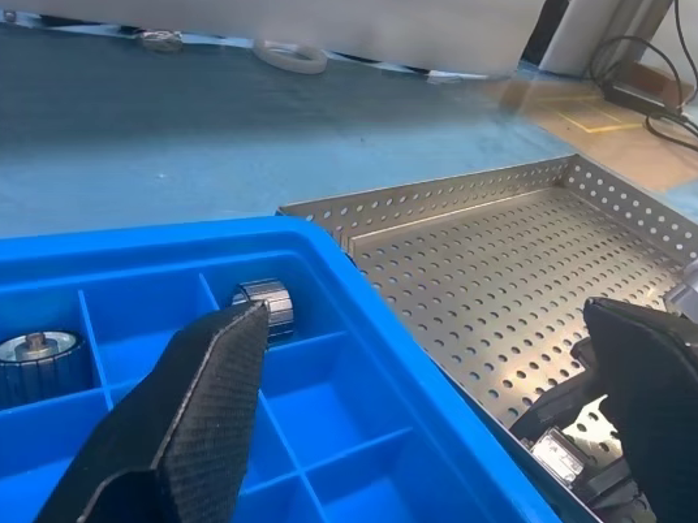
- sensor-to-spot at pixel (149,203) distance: 346 millimeters
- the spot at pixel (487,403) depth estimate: 273 millimeters
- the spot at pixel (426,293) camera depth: 342 millimeters
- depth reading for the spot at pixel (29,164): 349 millimeters
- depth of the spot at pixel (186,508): 64 millimeters
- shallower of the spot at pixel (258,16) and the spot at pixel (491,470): the spot at pixel (491,470)
